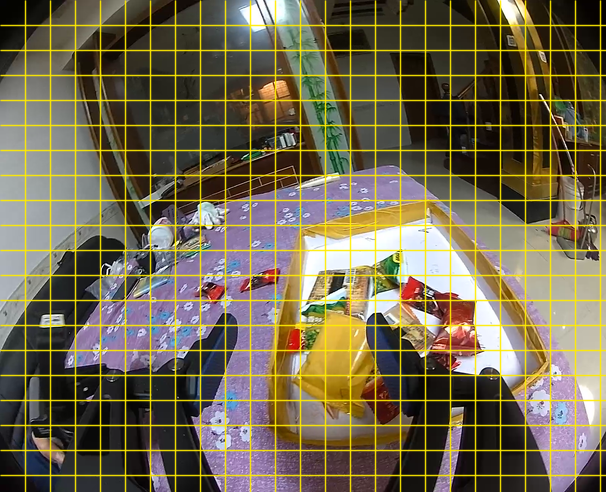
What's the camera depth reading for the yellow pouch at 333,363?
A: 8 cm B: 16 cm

B: 16 cm

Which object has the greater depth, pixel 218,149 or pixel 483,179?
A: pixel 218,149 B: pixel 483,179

B: pixel 483,179

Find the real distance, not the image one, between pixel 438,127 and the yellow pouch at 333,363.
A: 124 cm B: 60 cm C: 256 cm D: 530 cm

D: 530 cm

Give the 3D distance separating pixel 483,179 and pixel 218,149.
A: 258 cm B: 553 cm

A: 258 cm

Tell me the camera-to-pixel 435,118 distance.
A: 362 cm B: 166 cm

A: 362 cm

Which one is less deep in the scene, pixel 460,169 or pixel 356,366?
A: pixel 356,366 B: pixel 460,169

A: pixel 356,366

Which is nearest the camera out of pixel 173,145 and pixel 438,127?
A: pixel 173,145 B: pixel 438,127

A: pixel 173,145

